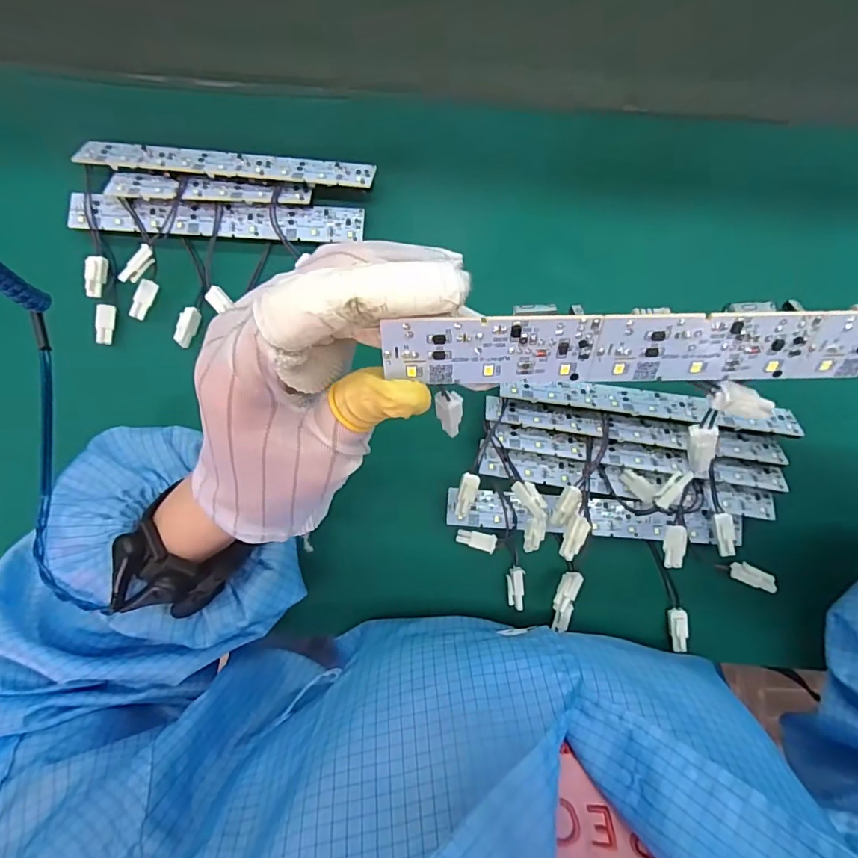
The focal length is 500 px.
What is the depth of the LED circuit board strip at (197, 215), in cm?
32.8
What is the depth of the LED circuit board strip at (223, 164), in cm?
32.2
